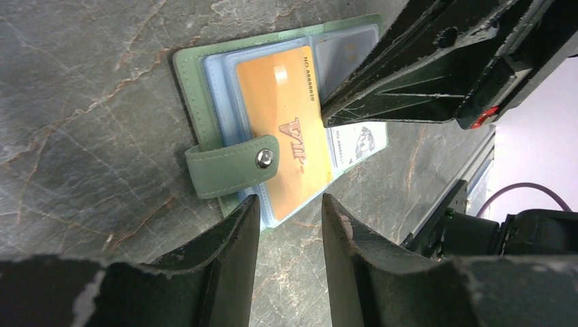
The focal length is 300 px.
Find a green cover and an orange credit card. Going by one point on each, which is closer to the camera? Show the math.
Green cover: at (187, 59), depth ≈ 12.4 cm
Orange credit card: at (277, 82), depth ≈ 15.1 cm
Depths: 12.4 < 15.1
Closer to the camera: green cover
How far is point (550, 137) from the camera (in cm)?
52.5
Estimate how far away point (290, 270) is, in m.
0.198
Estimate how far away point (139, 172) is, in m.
0.120
